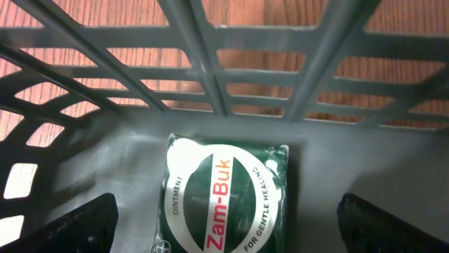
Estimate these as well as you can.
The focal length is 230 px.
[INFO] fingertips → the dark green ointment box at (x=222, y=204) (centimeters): 1.5
